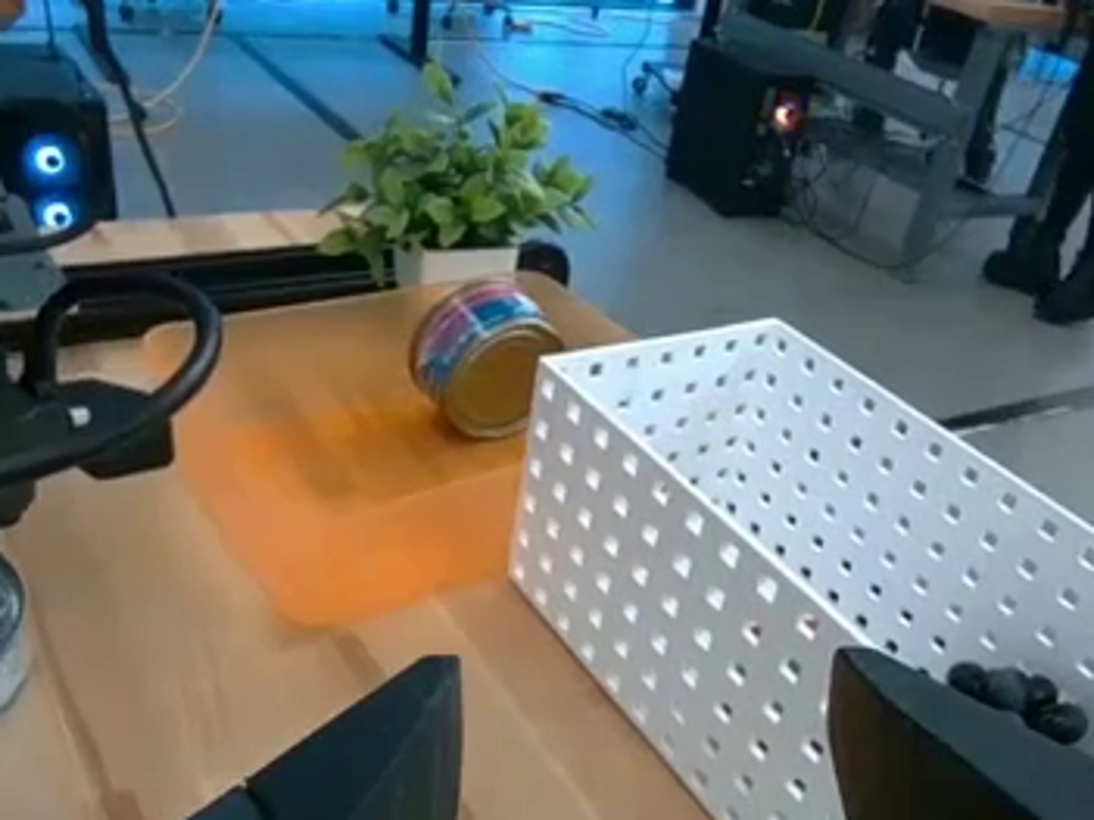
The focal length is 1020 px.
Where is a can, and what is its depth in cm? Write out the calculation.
Location: (484, 341)
Opposite edges: (440, 404), (537, 307)
Apparent size = √((537 - 440)² + (404 - 307)²) = 137 px
Physical size ≈ 7.6 cm
Distance from the camera = focal length · physical size / apparent size = 1020 · 7.6 / 137 = 56.6 cm
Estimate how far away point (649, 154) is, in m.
3.933
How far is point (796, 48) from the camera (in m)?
3.394
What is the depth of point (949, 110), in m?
3.024
